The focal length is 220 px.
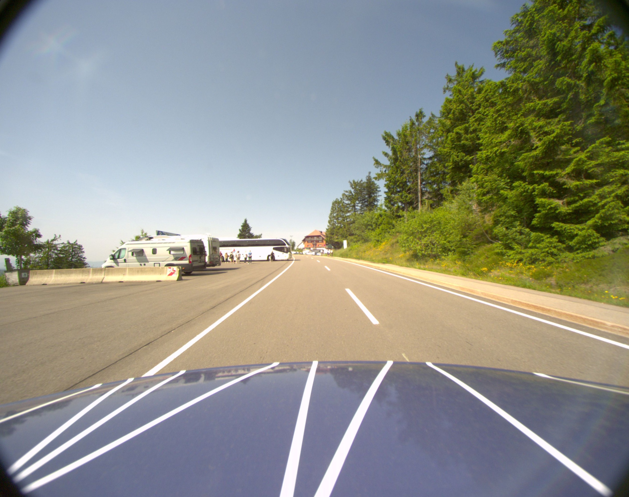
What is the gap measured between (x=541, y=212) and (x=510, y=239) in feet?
6.04

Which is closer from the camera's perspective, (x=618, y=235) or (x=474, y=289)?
(x=474, y=289)

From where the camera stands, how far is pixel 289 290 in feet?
30.4

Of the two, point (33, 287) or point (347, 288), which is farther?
point (33, 287)

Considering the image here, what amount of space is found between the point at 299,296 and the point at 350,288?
2312mm

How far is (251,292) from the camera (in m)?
9.08

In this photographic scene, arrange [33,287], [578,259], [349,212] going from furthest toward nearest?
[349,212] → [33,287] → [578,259]

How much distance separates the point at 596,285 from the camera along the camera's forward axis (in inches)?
278

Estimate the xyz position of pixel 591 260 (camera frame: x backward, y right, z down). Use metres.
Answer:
(-8.01, 9.99, 0.33)

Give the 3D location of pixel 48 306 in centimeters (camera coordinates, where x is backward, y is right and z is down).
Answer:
(-739, -895, 187)

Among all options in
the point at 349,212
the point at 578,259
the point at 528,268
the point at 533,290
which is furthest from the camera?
the point at 349,212

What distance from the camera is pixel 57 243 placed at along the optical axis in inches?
2492

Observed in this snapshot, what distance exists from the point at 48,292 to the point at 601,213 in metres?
22.6

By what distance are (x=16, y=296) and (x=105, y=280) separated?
3.00m

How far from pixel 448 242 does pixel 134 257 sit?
73.5 feet

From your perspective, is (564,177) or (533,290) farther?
(564,177)

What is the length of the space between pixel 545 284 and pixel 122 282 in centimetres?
1978

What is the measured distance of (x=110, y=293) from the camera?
9.68 meters

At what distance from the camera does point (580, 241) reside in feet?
27.5

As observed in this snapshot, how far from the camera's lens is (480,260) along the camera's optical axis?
12.9 m

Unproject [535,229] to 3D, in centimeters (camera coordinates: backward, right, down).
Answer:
(-1124, 1117, -110)

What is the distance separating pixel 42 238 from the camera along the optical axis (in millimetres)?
14848

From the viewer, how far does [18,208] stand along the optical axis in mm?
13648
